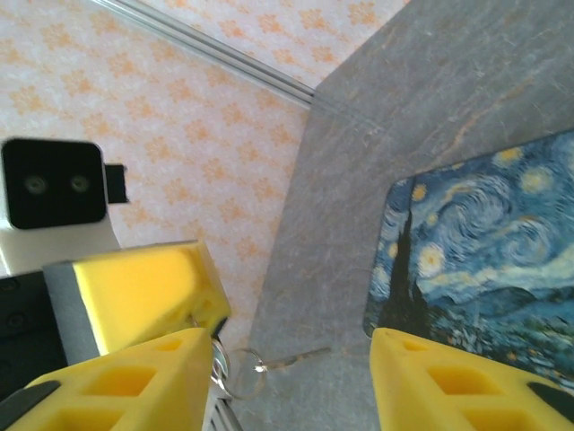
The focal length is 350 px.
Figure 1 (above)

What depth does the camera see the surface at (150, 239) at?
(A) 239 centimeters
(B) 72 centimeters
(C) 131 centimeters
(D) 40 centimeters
B

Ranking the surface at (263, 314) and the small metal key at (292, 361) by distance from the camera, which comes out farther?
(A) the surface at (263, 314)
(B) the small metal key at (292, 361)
A

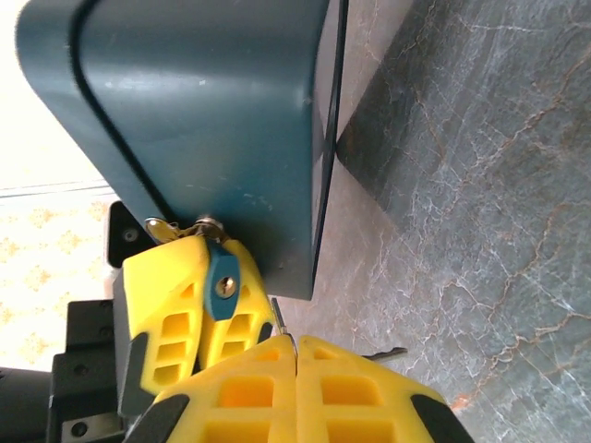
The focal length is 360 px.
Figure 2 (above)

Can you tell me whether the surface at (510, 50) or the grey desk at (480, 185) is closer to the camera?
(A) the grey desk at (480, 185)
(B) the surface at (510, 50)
B

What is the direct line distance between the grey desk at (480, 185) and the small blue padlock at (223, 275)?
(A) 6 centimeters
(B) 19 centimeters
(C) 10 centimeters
C

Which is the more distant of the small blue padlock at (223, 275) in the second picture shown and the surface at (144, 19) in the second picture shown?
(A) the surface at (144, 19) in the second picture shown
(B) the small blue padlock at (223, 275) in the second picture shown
B

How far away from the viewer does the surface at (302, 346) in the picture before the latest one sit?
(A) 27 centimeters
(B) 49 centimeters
B

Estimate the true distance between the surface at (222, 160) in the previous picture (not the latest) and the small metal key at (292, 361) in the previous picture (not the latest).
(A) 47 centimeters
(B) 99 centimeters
A

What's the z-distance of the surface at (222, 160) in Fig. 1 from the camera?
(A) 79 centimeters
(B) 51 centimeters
A

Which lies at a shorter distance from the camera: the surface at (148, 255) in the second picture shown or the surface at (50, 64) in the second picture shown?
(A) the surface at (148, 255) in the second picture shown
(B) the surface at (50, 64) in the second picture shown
B

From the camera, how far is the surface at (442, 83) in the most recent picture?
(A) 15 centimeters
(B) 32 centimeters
A

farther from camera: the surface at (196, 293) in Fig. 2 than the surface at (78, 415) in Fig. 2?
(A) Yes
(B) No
B

